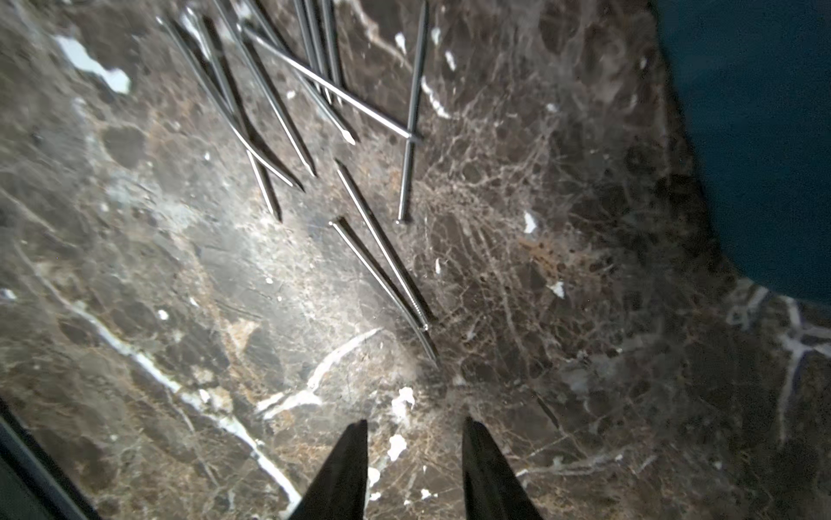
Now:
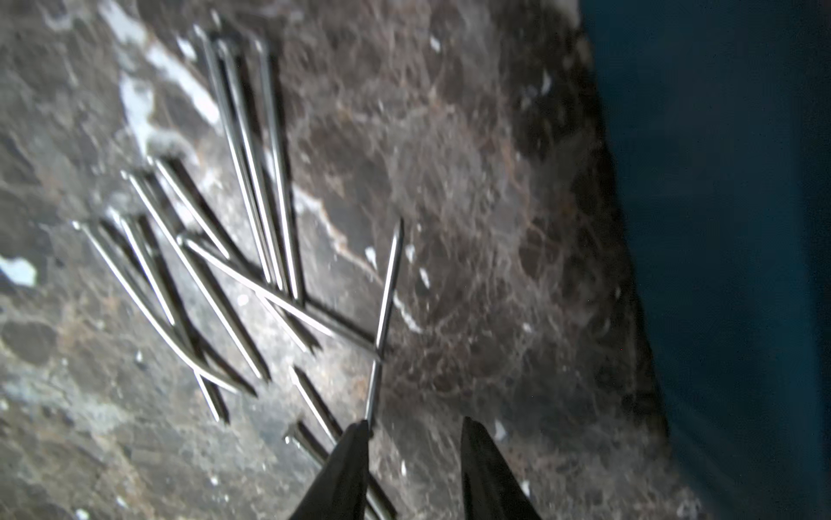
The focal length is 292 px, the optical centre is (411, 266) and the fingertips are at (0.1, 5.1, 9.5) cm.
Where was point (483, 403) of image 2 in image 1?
[512, 193]
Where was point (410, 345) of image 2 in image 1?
[439, 132]
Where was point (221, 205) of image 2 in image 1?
[272, 3]
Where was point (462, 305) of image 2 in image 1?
[487, 87]
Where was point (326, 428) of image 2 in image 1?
[365, 223]
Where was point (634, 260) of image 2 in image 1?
[660, 16]
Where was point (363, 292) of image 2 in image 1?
[395, 80]
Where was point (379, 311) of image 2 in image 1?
[409, 99]
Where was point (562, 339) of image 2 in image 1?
[588, 119]
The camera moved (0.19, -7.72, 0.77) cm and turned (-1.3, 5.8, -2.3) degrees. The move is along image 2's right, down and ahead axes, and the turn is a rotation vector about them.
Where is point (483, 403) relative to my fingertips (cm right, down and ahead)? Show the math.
In image 1: (512, 193)
Lens distortion: small
Corrected for the turn = (512, 193) rotated by (1.3, -5.8, 2.3) degrees = (483, 192)
Disparity in y = 192 − 403 = -211 px
Pixels from centre = 192 − 266 = -74 px
Depth = (focal length × move down − pixels from centre × move ahead) ÷ disparity = (292 × (-7.72) − (-74) × 0.77) ÷ (-211) = (-2254.24 − (-56.98)) ÷ (-211) = -2197.26 ÷ (-211) = 10.4 cm
Right of the camera ≈ 2.6 cm
Down from the camera ≈ 4.6 cm
From the fingertips = (right, down, depth) − fingertips = (2.6, 4.6, 10.4) − (0.1, 5.1, 9.5) = (2.5, -0.5, 0.9) cm
Between the fingers? maybe
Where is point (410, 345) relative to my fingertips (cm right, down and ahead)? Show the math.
In image 1: (439, 132)
Lens distortion: small
Corrected for the turn = (439, 132) rotated by (1.3, -5.8, 2.3) degrees = (415, 125)
Disparity in y = 125 − 345 = -220 px
Pixels from centre = 125 − 266 = -141 px
Depth = (focal length × move down − pixels from centre × move ahead) ÷ disparity = (292 × (-7.72) − (-141) × 0.77) ÷ (-220) = (-2254.24 − (-108.57)) ÷ (-220) = -2145.67 ÷ (-220) = 9.8 cm
Right of the camera = (x − centre x) × depth ÷ focal length = (410 − 411) × 9.8 ÷ 292 = 0.0 cm
Down from the camera = (y − centre y) × depth ÷ focal length = (345 − 266) × 9.8 ÷ 292 = 2.7 cm
From the fingertips = (right, down, depth) − fingertips = (0.0, 2.7, 9.8) − (0.1, 5.1, 9.5) = (-0.1, -2.4, 0.3) cm
Between the fingers? no
